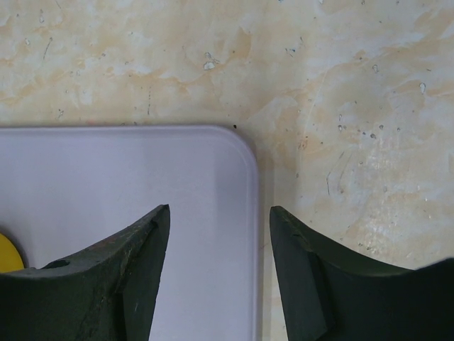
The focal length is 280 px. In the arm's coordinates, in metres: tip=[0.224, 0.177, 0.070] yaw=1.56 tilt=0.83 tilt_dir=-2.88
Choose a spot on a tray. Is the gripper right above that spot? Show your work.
Tray: pixel (76, 185)
Where the gripper would land: (242, 194)
Offset right in the image ≈ -0.148 m
Offset up in the image ≈ 0.000 m
Image right, in the arm's axes = (cos(yaw), sin(yaw)) = (cos(1.56), sin(1.56)) = (0.011, 1.000)
Image up, in the arm's axes = (-sin(yaw), cos(yaw)) = (-1.000, 0.011)
Move = offset right × image right + offset up × image up = -0.148 × (0.011, 1.000) + 0.000 × (-1.000, 0.011) = (-0.002, -0.148) m
New position = tip + move = (0.224, 0.177) + (-0.002, -0.148) = (0.222, 0.029) m
Length of the move = √((-0.002)² + (-0.148)²) = 0.148 m
Lined up (within 0.02 m)? 0.148 ≥ 0.02, so no
